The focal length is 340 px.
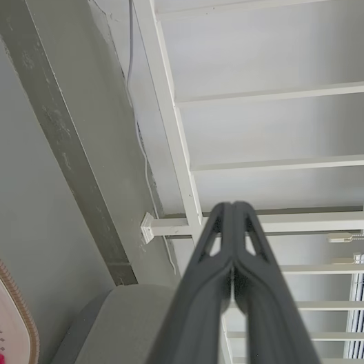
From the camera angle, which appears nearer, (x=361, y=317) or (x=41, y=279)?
(x=41, y=279)

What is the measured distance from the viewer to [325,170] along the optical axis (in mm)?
1031

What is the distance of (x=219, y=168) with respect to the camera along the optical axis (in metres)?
0.889

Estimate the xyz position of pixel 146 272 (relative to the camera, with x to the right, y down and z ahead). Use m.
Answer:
(-0.108, 0.280, 1.044)

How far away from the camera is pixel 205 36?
3.057 ft

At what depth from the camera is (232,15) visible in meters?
0.883

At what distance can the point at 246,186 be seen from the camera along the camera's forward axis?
1118mm

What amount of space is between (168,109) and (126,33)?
0.928ft

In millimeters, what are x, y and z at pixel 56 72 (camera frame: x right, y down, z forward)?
(-244, -215, 691)

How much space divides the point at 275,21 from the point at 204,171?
43.6 cm

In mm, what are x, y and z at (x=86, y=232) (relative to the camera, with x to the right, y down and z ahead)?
(-240, 129, 877)

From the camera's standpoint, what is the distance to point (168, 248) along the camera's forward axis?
1.242m

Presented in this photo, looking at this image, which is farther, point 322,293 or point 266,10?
point 322,293

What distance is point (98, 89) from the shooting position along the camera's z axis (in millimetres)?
844

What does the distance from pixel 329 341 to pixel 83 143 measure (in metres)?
1.181

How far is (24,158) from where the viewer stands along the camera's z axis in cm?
69.1

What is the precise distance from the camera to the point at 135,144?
102.8 cm

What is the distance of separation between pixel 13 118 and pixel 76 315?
1.510 ft

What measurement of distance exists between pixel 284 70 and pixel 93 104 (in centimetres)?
52.8

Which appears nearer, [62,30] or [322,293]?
[62,30]

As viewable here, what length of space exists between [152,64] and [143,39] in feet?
0.172
